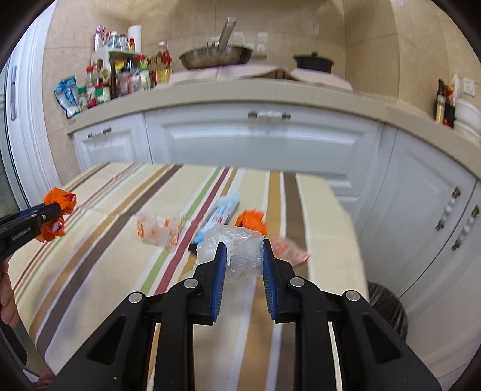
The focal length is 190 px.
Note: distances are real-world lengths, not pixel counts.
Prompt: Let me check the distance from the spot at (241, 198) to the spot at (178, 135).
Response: 34.3 centimeters.

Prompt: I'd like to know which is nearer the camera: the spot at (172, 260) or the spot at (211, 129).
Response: The spot at (172, 260).

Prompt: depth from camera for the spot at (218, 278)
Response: 8.4 centimeters.

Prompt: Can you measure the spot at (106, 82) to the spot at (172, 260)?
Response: 72.6 centimeters.

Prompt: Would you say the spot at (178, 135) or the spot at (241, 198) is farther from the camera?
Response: The spot at (178, 135).

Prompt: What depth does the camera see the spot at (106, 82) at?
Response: 44.7 centimeters.

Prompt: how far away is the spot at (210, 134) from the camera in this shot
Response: 52.2 centimeters.

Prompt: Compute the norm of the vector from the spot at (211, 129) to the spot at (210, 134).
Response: 1.3 centimeters.

